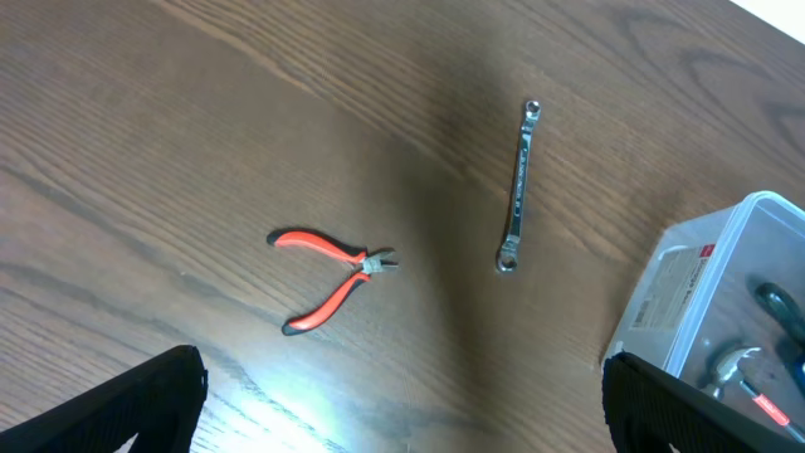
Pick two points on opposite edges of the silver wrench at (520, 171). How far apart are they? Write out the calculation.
Actual size ≈ 16.9 cm
Edges: (505, 270), (531, 101)
Size in pixels = sqrt((531 - 505)^2 + (270 - 101)^2) = 171 px
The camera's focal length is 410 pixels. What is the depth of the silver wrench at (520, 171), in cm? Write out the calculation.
Distance from the camera = focal length * actual size / size in pixels = 410 * 16.9 / 171 = 40.5 cm
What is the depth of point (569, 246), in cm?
38.2
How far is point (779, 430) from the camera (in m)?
0.38
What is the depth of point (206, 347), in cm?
32.6
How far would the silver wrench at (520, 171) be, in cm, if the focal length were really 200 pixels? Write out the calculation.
Distance from the camera = focal length * actual size / size in pixels = 200 * 16.9 / 171 = 19.8 cm
